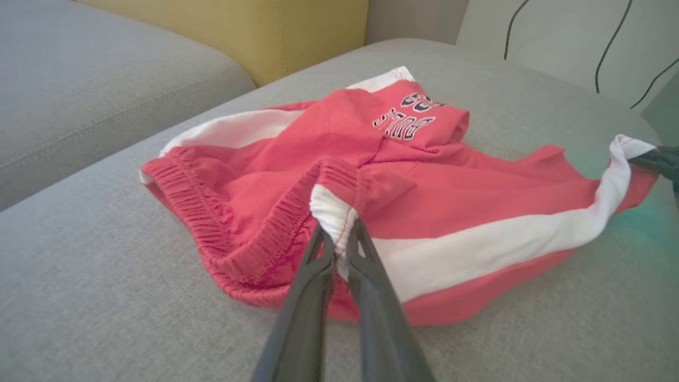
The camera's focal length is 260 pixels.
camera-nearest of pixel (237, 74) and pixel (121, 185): pixel (121, 185)
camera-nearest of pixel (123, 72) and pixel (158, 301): pixel (158, 301)
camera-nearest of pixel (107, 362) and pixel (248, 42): pixel (107, 362)
